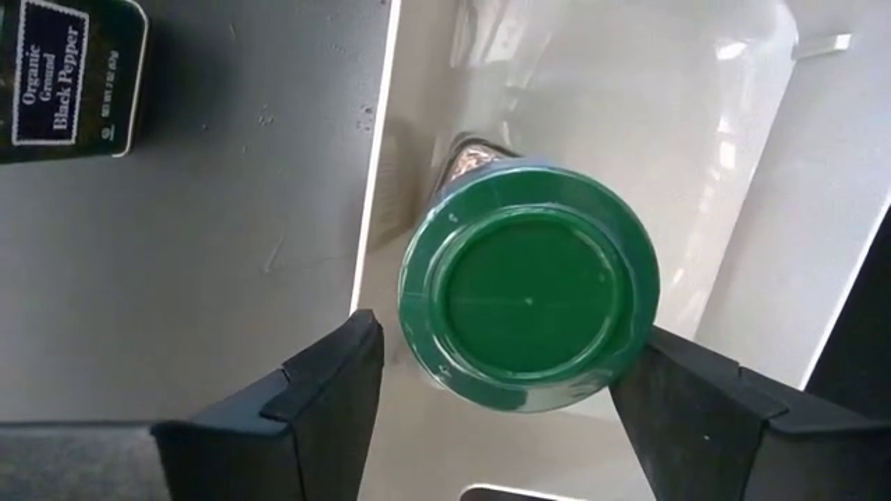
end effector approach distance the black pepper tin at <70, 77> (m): 0.057
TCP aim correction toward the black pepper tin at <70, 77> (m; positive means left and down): (0.132, -0.060)
